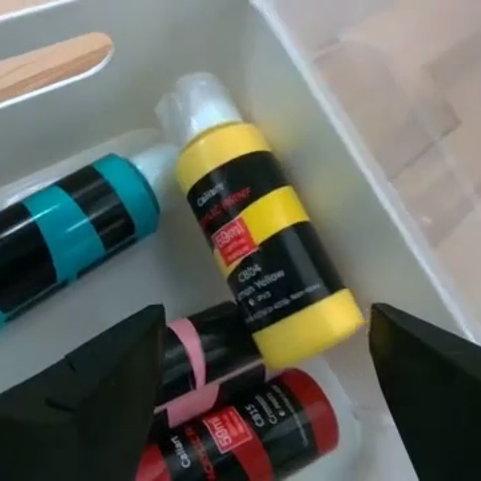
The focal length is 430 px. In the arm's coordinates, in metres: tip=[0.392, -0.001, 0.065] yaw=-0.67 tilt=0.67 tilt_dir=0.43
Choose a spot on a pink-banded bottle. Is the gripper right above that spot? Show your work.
Pink-banded bottle: at (199, 344)
Spot straight below the gripper: (218, 329)
Gap right in the picture ≈ -0.007 m
Gap up in the picture ≈ -0.006 m
Picture right, in the arm's axes = (cos(yaw), sin(yaw)) = (cos(-0.67), sin(-0.67)) = (0.784, -0.621)
Picture up, in the arm's axes = (-sin(yaw), cos(yaw)) = (0.621, 0.784)
Move = gap right · picture right + gap up · picture up = -0.007 · (0.784, -0.621) + (-0.006) · (0.621, 0.784) = (-0.009, 0.000) m
Goal = tip + move = (0.392, -0.001) + (-0.009, 0.000) = (0.383, -0.001) m
Distance to move = √((-0.009)² + 0.000²) = 0.009 m
Lined up (within 0.02 m)? 0.009 < 0.02, so yes
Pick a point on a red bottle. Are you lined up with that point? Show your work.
Red bottle: at (254, 428)
Spot straight below the gripper: (218, 329)
Gap right in the picture ≈ 0.014 m
Gap up in the picture ≈ -0.034 m
Picture right, in the arm's axes = (cos(yaw), sin(yaw)) = (cos(-0.67), sin(-0.67)) = (0.784, -0.621)
Picture up, in the arm's axes = (-sin(yaw), cos(yaw)) = (0.621, 0.784)
Move = gap right · picture right + gap up · picture up = 0.014 · (0.784, -0.621) + (-0.034) · (0.621, 0.784) = (-0.010, -0.035) m
Goal = tip + move = (0.392, -0.001) + (-0.010, -0.035) = (0.382, -0.036) m
Distance to move = √((-0.010)² + (-0.035)²) = 0.036 m
Lined up (within 0.02 m)? 0.036 ≥ 0.02, so no
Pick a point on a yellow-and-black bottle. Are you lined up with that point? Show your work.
Yellow-and-black bottle: at (259, 241)
Spot straight below the gripper: (218, 329)
Gap right in the picture ≈ 0.004 m
Gap up in the picture ≈ 0.025 m
Picture right, in the arm's axes = (cos(yaw), sin(yaw)) = (cos(-0.67), sin(-0.67)) = (0.784, -0.621)
Picture up, in the arm's axes = (-sin(yaw), cos(yaw)) = (0.621, 0.784)
Move = gap right · picture right + gap up · picture up = 0.004 · (0.784, -0.621) + 0.025 · (0.621, 0.784) = (0.019, 0.017) m
Goal = tip + move = (0.392, -0.001) + (0.019, 0.017) = (0.411, 0.016) m
Distance to move = √(0.019² + 0.017²) = 0.025 m
Lined up (within 0.02 m)? 0.025 ≥ 0.02, so no
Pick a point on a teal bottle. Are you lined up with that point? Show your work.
Teal bottle: at (35, 247)
Spot straight below the gripper: (218, 329)
Gap right in the picture ≈ -0.060 m
Gap up in the picture ≈ 0.023 m
Picture right, in the arm's axes = (cos(yaw), sin(yaw)) = (cos(-0.67), sin(-0.67)) = (0.784, -0.621)
Picture up, in the arm's axes = (-sin(yaw), cos(yaw)) = (0.621, 0.784)
Move = gap right · picture right + gap up · picture up = -0.060 · (0.784, -0.621) + 0.023 · (0.621, 0.784) = (-0.033, 0.055) m
Goal = tip + move = (0.392, -0.001) + (-0.033, 0.055) = (0.359, 0.054) m
Distance to move = √((-0.033)² + 0.055²) = 0.064 m
Lined up (within 0.02 m)? 0.064 ≥ 0.02, so no
